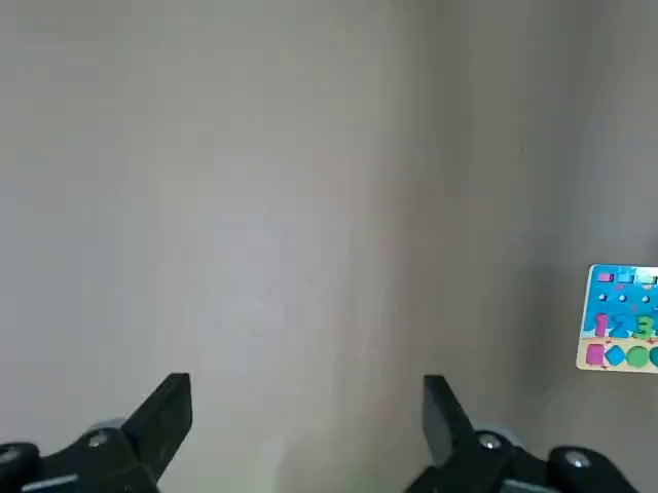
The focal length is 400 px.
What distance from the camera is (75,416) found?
68.7cm

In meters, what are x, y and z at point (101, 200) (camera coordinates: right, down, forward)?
(-0.365, -0.082, 0.630)

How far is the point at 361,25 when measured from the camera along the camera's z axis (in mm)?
587

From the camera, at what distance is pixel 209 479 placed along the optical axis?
2.301 feet

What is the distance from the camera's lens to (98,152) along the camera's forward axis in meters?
0.62

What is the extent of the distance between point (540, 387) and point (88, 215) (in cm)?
79.6

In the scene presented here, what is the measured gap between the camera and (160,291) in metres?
0.65

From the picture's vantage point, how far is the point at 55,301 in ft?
2.15

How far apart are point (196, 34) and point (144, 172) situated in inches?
8.76

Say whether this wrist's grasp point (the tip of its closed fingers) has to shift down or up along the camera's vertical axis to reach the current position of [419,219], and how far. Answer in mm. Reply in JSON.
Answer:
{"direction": "up", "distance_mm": 102}

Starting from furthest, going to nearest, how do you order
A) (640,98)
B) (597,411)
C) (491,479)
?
(597,411) > (640,98) > (491,479)

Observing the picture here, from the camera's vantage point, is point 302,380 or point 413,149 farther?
point 302,380

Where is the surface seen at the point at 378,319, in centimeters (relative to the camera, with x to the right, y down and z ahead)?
(7.9, 11.1, 65.4)

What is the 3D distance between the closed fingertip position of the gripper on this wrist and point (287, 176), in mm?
499

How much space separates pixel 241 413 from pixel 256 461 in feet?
0.31

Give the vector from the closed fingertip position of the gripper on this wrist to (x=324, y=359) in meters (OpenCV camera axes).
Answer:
(-0.002, 0.129, 0.509)

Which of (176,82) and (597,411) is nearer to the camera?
(176,82)

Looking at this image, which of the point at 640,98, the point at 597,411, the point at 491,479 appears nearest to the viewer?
the point at 491,479

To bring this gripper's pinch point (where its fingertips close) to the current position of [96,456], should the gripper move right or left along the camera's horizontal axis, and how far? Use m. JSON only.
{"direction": "left", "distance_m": 0.046}

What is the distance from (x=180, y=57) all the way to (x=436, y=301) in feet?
1.80

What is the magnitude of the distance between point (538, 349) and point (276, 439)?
0.47 metres

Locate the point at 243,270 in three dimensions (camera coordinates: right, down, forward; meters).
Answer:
(-0.141, 0.030, 0.644)

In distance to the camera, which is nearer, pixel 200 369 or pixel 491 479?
pixel 491 479

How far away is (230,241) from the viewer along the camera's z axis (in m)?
0.64

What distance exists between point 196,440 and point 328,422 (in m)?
0.23

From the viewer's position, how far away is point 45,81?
605 millimetres

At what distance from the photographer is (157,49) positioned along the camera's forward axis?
23.46 inches
